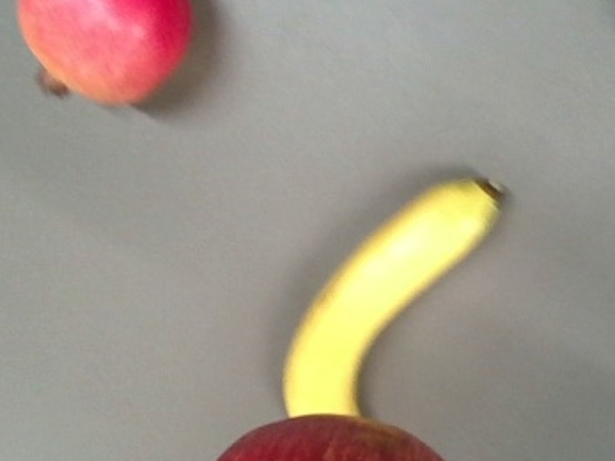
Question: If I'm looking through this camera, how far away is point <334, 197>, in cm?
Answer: 38.5 cm

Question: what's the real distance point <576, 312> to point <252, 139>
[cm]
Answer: 20.3 cm

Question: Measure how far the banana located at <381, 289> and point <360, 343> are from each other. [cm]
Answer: 3.3 cm

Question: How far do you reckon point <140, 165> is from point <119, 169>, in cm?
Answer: 1.3 cm

